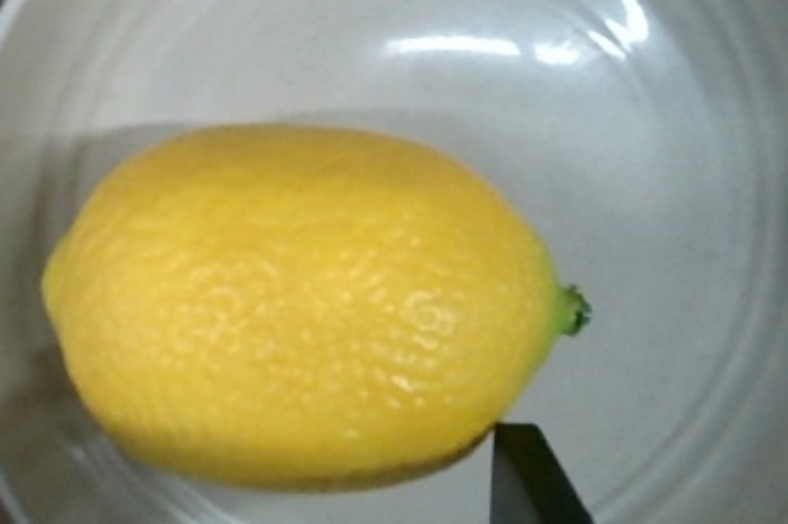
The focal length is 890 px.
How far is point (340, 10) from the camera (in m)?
0.180
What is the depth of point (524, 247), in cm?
14.8
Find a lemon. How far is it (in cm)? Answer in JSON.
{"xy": [290, 304], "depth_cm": 13.2}
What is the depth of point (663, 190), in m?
0.194
